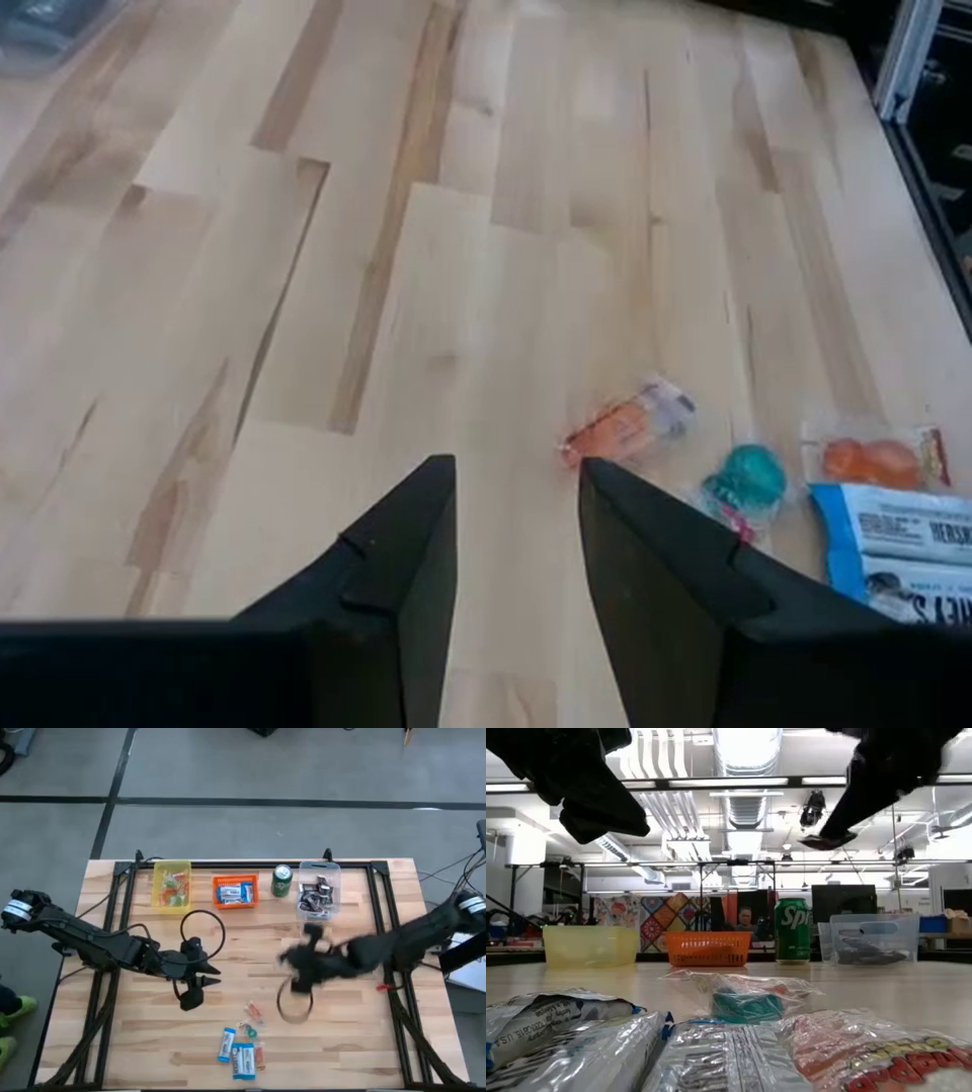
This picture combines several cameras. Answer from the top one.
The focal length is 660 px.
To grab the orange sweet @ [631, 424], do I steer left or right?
right
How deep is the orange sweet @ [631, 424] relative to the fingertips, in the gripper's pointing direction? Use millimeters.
approximately 167 mm
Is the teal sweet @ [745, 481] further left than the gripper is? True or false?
false
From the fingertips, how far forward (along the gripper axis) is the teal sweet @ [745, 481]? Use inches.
approximately 5.8 in
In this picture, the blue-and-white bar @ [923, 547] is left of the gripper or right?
right
